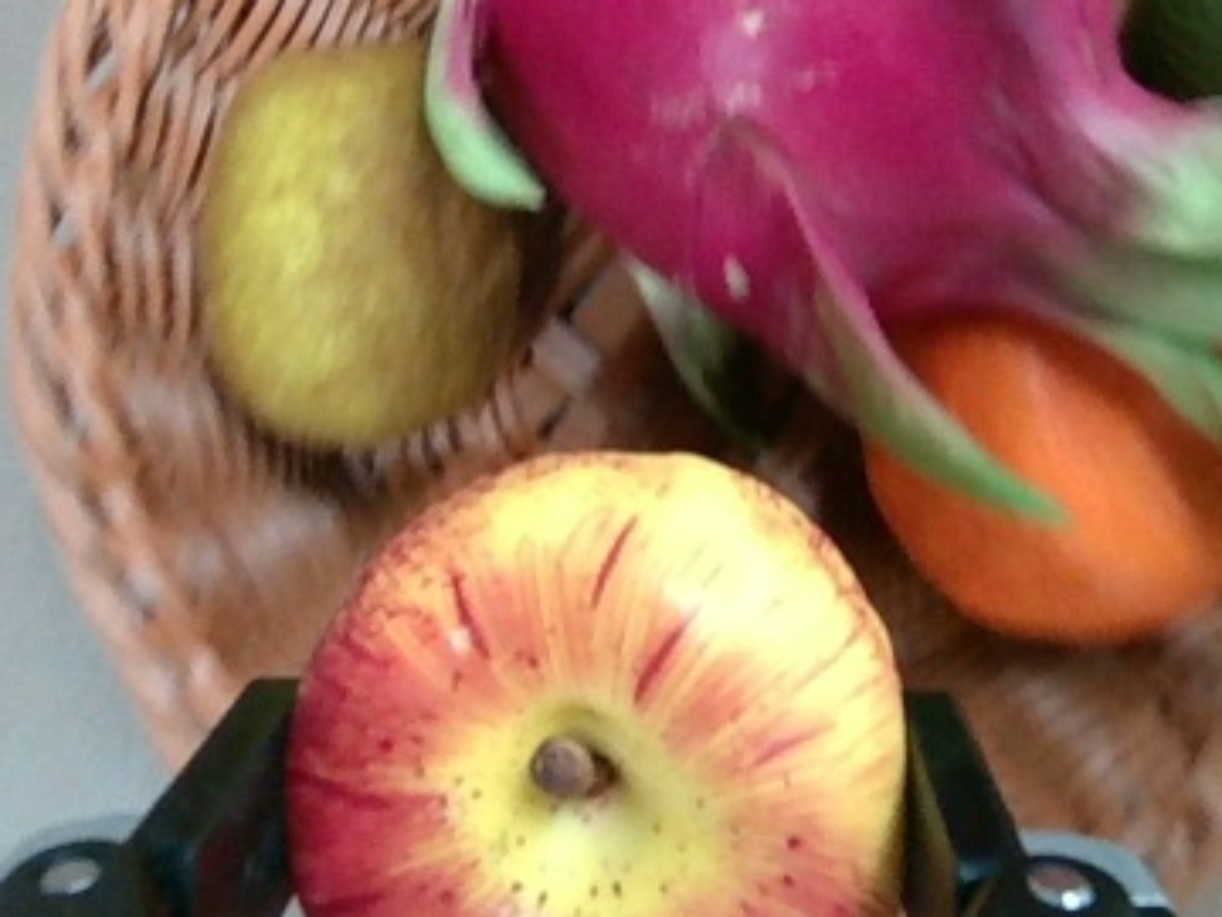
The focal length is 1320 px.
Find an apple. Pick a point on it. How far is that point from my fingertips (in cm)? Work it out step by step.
Where the fingertips would meet: at (603, 791), depth ≈ 16.4 cm
Apple: at (595, 762), depth ≈ 13.3 cm
Ahead = object depth - fingertip depth = 13.3 - 16.4 = -3.1 cm
Right of the fingertips ≈ 0.1 cm
Down from the fingertips ≈ -1.5 cm
Distance = √(ahead² + right² + down²) = √((-3.1)² + 0.1² + (-1.5)²) = 3.4 cm
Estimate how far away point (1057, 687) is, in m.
0.233
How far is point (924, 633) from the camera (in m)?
0.251
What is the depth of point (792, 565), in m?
0.137
